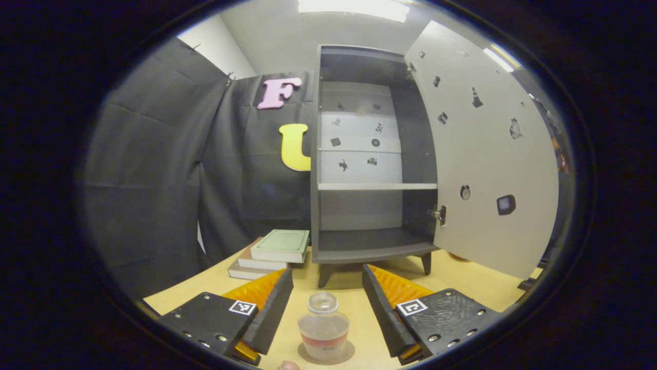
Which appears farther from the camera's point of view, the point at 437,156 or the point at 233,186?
the point at 233,186

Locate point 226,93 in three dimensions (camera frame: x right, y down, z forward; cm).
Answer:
(-79.8, -84.3, 90.7)

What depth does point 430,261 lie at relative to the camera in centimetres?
41.6

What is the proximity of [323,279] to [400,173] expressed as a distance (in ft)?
1.933

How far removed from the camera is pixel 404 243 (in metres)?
0.458

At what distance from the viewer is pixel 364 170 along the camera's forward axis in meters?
0.703

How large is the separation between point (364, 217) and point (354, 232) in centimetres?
8.9

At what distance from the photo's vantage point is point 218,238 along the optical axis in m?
0.807

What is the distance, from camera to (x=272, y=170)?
2.865 feet

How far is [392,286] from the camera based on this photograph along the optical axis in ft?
0.324

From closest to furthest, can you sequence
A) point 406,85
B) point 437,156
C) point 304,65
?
1. point 437,156
2. point 406,85
3. point 304,65

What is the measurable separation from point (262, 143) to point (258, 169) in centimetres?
19.0

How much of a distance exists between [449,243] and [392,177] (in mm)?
440

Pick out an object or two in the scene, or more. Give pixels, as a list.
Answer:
- bottle (323, 333)
- cabinet door (487, 154)

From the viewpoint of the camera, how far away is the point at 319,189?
16.34 inches

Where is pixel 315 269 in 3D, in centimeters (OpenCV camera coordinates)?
(-4.4, 35.8, 55.9)

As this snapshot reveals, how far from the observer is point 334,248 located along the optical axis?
0.461 meters
